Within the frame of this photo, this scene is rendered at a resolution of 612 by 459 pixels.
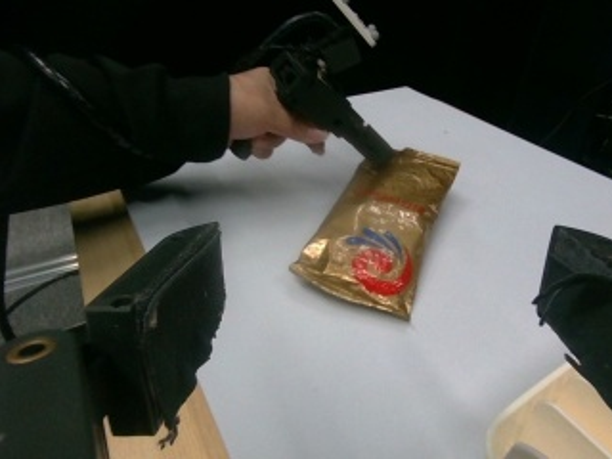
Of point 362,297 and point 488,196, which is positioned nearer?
point 362,297

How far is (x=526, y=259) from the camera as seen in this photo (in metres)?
0.35

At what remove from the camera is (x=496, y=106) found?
147.4 cm

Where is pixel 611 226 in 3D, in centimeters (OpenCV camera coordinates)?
(30.2, -0.3, 38.6)

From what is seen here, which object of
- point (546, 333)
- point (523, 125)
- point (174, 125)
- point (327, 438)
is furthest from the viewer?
point (523, 125)

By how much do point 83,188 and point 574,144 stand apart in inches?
63.32

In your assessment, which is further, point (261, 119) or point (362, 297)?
point (261, 119)

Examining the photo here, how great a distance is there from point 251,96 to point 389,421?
26.1cm

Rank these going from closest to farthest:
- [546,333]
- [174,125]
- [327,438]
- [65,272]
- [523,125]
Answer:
[327,438]
[546,333]
[174,125]
[65,272]
[523,125]

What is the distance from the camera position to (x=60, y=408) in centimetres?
5.2

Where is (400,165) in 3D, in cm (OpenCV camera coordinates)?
(9.2, -6.2, 39.4)

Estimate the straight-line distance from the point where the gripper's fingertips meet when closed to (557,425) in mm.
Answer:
136

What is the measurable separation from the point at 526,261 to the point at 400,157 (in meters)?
0.15

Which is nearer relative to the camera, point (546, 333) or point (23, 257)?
point (546, 333)

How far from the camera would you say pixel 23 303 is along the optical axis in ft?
3.95

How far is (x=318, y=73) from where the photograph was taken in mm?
334

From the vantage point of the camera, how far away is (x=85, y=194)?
0.35 m

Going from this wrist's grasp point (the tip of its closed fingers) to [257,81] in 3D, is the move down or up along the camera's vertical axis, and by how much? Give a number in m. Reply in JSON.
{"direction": "up", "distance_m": 0.129}

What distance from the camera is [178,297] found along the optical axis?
2.99 inches

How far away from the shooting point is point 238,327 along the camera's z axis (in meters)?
0.29

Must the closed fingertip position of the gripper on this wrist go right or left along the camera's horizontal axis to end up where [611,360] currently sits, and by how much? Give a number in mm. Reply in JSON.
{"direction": "right", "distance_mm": 39}

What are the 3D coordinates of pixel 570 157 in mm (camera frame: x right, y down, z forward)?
(987, -268, 1466)

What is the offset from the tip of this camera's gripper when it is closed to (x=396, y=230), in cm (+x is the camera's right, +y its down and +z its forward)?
(5.8, -0.6, 23.3)

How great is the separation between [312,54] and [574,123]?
143.2cm

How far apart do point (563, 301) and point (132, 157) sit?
0.33 m

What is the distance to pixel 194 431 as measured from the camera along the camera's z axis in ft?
0.78

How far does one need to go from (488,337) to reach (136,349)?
0.27 m
